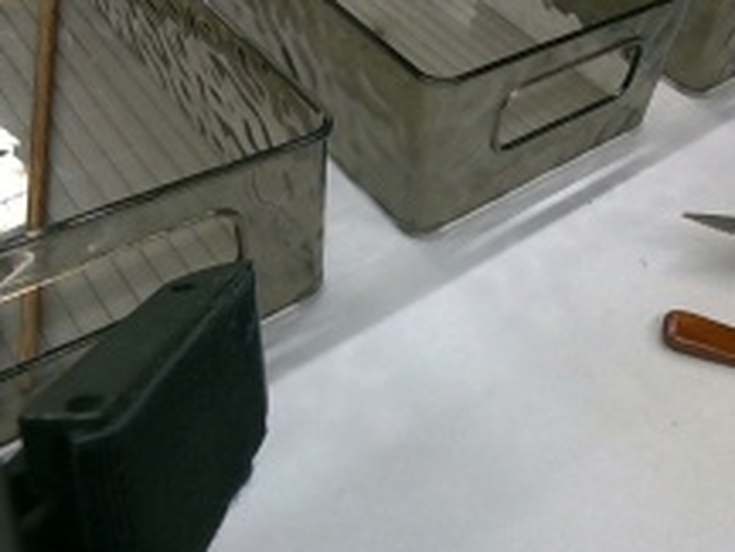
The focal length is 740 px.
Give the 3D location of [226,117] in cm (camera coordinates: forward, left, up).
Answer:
(29.9, 5.4, 6.2)

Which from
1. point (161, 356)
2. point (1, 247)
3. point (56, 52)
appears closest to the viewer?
point (161, 356)

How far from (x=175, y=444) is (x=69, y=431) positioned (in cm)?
1.2

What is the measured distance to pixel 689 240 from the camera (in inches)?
11.98

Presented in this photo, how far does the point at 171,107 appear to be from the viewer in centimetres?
34.2

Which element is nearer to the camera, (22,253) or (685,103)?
(22,253)

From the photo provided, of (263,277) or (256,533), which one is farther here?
(263,277)

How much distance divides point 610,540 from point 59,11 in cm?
34.9

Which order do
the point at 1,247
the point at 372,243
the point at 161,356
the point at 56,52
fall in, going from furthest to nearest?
the point at 56,52 → the point at 372,243 → the point at 1,247 → the point at 161,356

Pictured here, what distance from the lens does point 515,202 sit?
0.32 meters

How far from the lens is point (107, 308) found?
270 mm

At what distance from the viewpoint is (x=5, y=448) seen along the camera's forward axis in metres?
0.23

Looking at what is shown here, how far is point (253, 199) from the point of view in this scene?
0.22m

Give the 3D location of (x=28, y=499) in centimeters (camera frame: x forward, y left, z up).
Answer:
(7.0, 2.9, -1.9)

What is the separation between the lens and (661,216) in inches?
12.33

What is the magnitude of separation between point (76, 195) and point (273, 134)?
89 millimetres

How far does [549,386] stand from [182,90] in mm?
200

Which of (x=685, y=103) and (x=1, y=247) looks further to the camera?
(x=685, y=103)

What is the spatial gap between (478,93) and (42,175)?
17.3 centimetres

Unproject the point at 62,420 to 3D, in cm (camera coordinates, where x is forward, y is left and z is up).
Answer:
(6.7, 2.5, -1.2)

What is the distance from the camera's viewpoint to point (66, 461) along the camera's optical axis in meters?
0.07

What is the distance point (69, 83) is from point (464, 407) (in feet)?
0.76

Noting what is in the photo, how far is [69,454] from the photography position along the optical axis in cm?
6.6
